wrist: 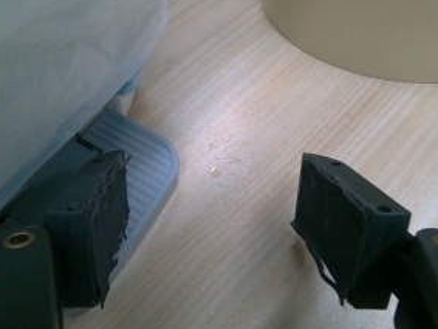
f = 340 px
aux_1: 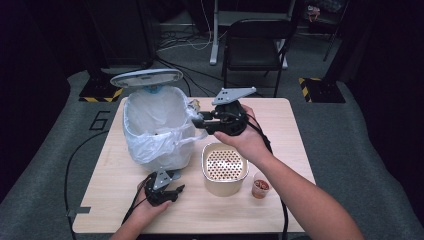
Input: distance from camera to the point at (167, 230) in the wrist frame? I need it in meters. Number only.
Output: 0.120
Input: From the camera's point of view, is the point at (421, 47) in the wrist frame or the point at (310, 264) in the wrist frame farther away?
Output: point at (421, 47) in the wrist frame
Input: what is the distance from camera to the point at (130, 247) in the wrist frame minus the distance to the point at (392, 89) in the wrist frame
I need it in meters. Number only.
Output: -0.045
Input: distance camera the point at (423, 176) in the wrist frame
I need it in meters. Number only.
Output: 0.131
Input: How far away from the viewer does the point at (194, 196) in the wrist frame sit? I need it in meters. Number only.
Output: 0.127
